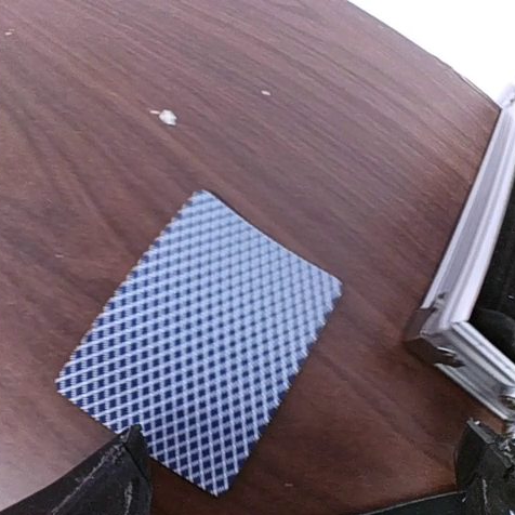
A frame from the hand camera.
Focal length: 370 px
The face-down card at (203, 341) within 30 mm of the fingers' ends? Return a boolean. False
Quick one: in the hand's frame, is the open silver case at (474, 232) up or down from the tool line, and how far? 42 mm up
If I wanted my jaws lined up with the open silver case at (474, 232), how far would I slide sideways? 67 mm to the right
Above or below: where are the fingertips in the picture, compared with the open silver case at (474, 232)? Below
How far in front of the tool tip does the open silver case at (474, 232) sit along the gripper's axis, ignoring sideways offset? Approximately 65 mm
